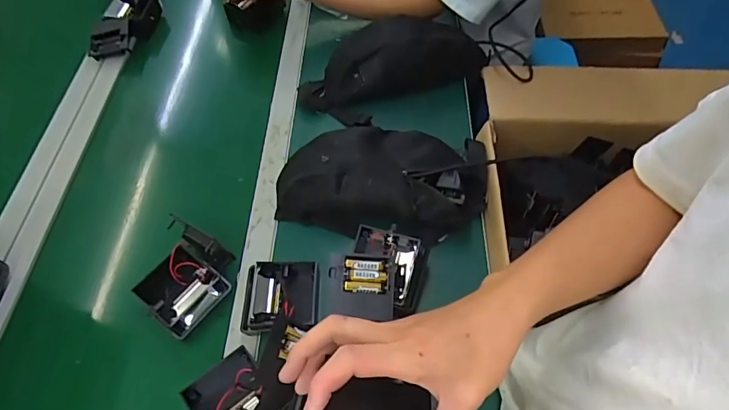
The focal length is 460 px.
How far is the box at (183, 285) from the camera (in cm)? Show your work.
Edges: (211, 236), (160, 321)
Actual span ≈ 13.0 cm
Span in the image = sqrt((211 - 160)^2 + (321 - 236)^2) = 99 px
Distance from the camera = focal length * actual span / span in the image = 460 * 13.0 / 99 = 60.4 cm
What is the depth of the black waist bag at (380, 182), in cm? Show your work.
Edges: (278, 175), (485, 189)
Actual span ≈ 29.7 cm
Span in the image = sqrt((485 - 278)^2 + (189 - 175)^2) = 207 px
Distance from the camera = focal length * actual span / span in the image = 460 * 29.7 / 207 = 66.0 cm
